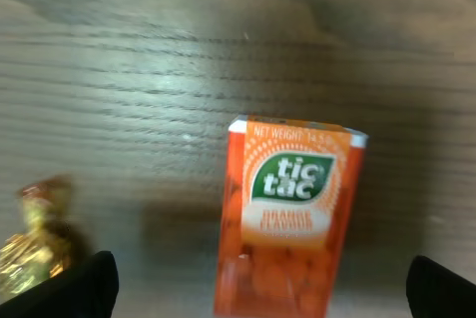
In the wrist camera frame, the gripper points at the orange rectangular plastic mint box at (287, 220) by going up.
The distance from the fingertips to the gold foil-wrapped candy at (38, 239) is 7.0 cm.
Centering the tool tip on the orange rectangular plastic mint box at (287, 220) calls for a sideways translation of 0.9 cm to the right.
